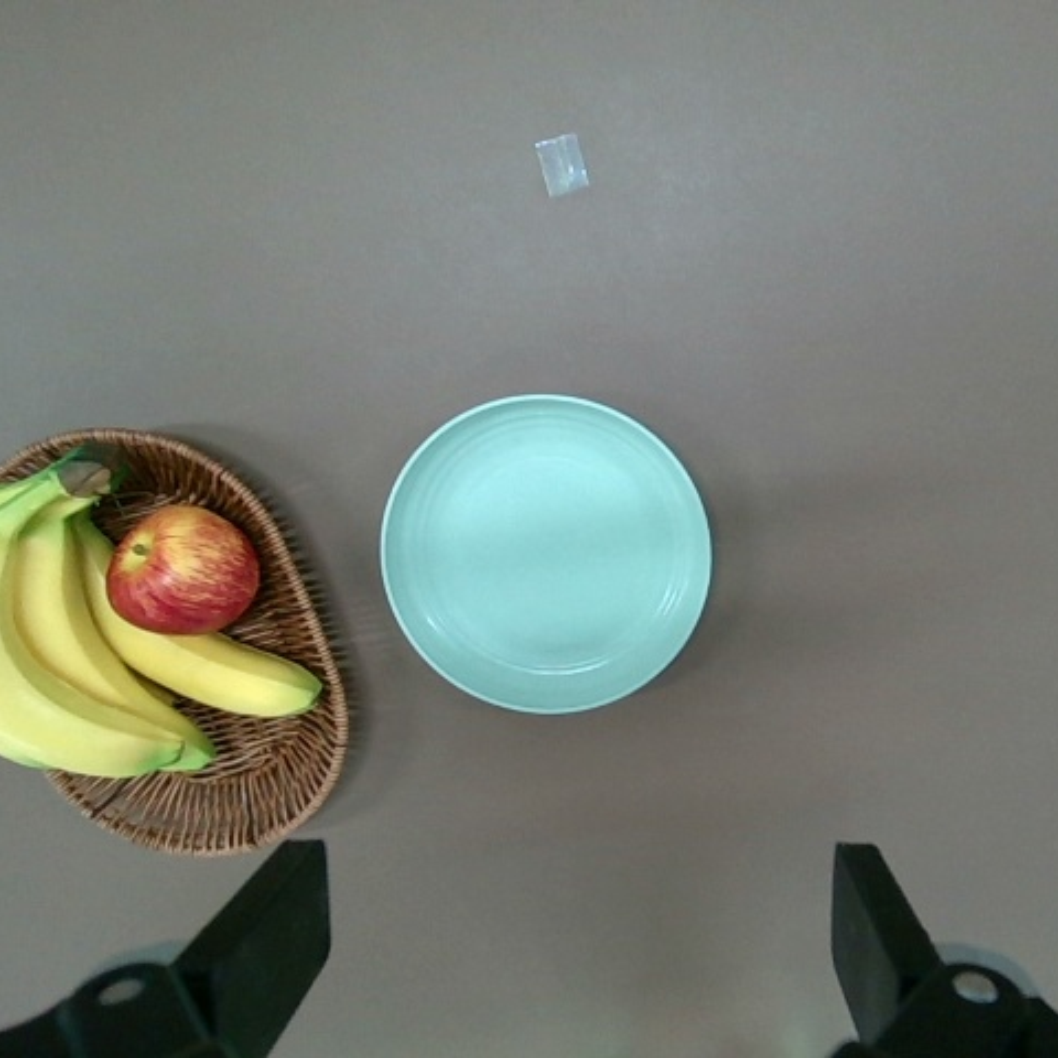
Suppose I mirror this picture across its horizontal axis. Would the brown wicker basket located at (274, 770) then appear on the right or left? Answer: left
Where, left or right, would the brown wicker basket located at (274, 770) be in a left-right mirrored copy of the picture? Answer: right
